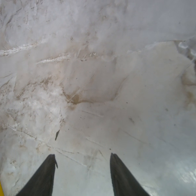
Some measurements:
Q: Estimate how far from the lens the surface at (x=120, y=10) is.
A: It's 147 mm away.
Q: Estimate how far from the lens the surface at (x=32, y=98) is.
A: It's 176 mm away.
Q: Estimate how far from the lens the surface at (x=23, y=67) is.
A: It's 189 mm away.
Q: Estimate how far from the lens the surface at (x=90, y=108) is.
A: It's 146 mm away.
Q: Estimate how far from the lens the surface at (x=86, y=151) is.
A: It's 143 mm away.
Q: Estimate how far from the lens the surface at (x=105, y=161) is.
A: It's 135 mm away.
